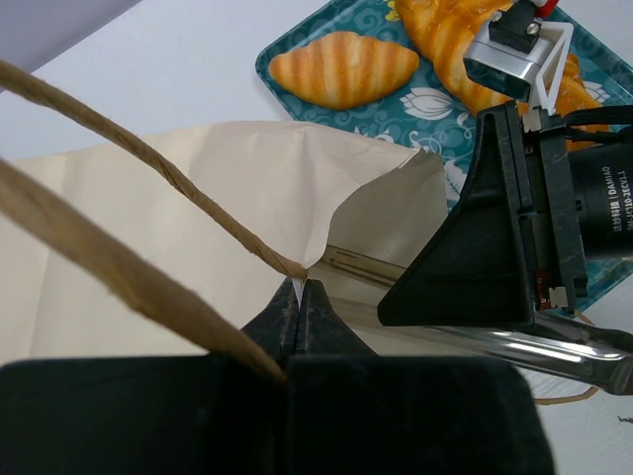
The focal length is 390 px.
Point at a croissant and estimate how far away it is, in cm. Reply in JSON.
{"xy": [346, 69], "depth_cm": 34.7}
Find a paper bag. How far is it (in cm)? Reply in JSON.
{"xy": [43, 291], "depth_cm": 37.6}
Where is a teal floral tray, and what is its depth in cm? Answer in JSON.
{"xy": [420, 116], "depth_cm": 37.1}
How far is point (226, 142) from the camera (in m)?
0.38
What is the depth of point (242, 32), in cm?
42.5
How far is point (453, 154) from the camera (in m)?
0.36
